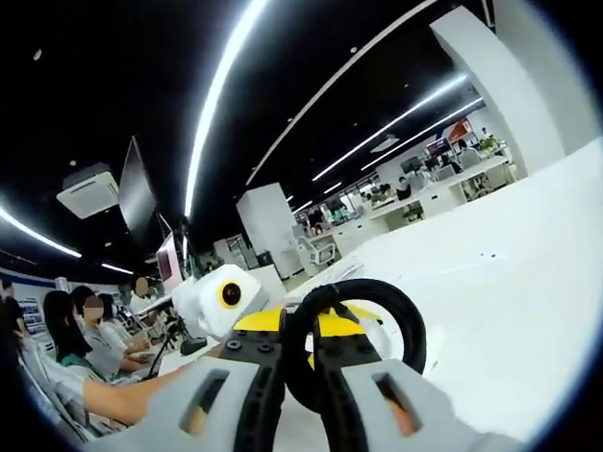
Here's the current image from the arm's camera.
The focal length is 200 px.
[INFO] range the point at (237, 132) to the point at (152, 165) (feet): 4.7
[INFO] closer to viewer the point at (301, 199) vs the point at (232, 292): point at (232, 292)
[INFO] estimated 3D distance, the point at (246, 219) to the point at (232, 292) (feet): 17.9
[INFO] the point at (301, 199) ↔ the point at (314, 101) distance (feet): 9.9
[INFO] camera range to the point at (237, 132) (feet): 9.1
